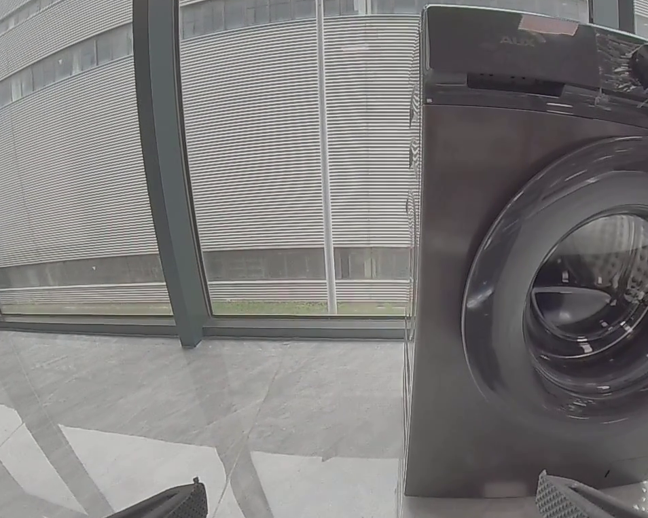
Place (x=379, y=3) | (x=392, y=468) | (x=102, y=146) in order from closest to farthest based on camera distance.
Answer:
(x=392, y=468), (x=379, y=3), (x=102, y=146)

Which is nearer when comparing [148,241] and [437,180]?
[437,180]

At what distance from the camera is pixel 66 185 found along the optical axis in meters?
1.358

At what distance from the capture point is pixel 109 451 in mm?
784

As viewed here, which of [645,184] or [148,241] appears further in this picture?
[148,241]

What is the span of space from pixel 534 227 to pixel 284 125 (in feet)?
3.119

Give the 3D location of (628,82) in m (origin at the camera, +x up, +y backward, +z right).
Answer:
(0.233, -0.320, 0.361)

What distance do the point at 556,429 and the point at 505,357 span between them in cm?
20.0

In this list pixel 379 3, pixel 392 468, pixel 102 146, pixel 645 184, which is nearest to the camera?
pixel 645 184

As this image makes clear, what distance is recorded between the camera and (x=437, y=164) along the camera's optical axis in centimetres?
41.3

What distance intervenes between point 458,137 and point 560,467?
2.074 feet

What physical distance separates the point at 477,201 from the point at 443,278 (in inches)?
4.36

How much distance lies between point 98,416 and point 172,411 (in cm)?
25.4

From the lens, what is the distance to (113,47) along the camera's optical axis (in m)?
1.150

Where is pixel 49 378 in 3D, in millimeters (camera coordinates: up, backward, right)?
(-418, -1128, -1072)

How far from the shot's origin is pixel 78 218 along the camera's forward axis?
55.10 inches

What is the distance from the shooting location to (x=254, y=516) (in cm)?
60.1

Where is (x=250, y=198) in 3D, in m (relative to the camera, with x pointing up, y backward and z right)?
(0.218, -1.267, -0.261)

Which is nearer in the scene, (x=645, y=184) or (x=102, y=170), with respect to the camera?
(x=645, y=184)

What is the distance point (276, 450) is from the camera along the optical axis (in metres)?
0.784

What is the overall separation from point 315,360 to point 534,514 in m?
0.810

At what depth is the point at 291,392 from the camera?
100.9 centimetres

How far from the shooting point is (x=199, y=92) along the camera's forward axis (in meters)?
1.176
